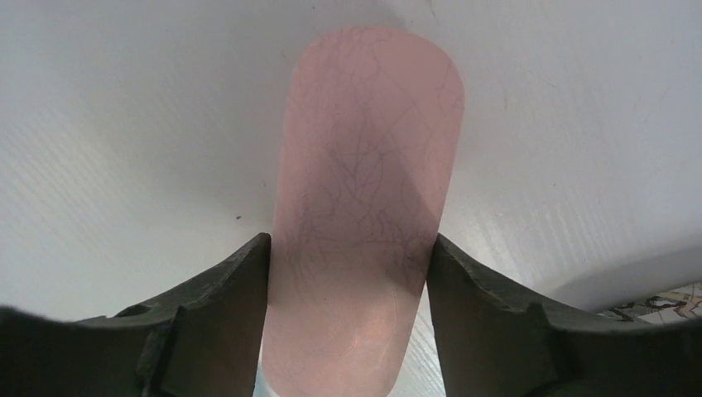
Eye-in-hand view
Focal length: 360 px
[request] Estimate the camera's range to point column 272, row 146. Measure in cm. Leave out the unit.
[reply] 14.8
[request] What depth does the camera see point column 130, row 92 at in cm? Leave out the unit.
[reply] 13.6
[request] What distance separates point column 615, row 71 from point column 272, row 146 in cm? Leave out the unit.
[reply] 15.1
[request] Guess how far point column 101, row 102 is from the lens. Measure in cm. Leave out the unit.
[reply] 13.6
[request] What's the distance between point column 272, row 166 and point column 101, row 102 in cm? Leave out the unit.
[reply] 6.9
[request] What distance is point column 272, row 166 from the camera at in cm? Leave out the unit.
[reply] 15.1
